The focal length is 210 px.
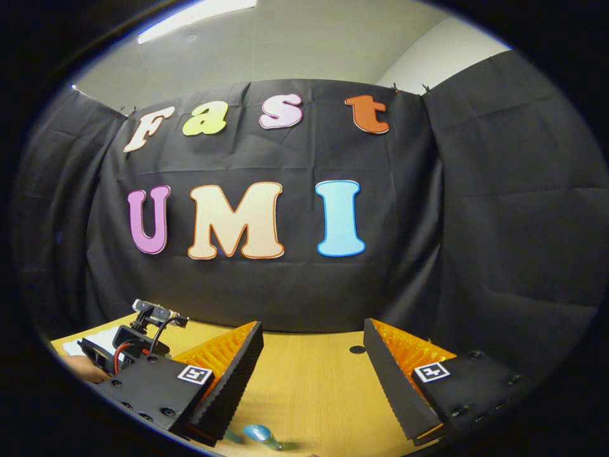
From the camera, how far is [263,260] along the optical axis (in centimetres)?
75.6

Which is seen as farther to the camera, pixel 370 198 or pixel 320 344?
pixel 370 198

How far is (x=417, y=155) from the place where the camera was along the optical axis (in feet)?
2.539

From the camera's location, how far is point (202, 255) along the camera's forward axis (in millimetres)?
731

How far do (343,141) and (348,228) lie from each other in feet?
1.450

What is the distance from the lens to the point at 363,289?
0.749 m

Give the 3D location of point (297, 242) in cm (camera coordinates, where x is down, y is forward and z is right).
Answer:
(6.2, 76.8, -2.5)

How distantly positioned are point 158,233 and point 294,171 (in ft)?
2.149

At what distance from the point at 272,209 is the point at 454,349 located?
3.549 ft

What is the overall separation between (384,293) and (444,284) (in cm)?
30.0

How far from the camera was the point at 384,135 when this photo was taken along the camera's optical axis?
812 mm

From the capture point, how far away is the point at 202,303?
72.3cm

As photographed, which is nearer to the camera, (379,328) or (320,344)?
(379,328)

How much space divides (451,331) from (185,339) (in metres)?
1.119

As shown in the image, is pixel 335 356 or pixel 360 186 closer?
pixel 335 356

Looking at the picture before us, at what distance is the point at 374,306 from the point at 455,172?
2.512 feet

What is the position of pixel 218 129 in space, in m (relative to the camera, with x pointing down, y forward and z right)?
(-0.538, 0.805, -0.417)

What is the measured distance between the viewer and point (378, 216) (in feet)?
2.479

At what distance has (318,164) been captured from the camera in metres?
0.801

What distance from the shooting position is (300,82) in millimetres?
850

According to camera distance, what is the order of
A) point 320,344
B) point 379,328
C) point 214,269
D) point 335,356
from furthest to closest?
point 214,269
point 320,344
point 335,356
point 379,328

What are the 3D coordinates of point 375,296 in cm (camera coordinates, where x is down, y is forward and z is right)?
(31.5, 75.4, 29.2)

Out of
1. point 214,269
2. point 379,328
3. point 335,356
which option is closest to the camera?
point 379,328
